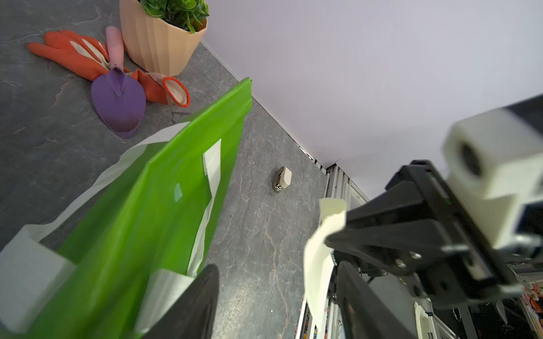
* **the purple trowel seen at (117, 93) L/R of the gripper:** left
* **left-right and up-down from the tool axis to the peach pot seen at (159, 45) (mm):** 199 left, then 116 up
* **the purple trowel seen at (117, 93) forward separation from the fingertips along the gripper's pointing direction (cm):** 26.1
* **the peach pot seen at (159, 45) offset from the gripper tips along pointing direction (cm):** 32.3
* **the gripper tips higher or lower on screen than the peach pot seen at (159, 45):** lower
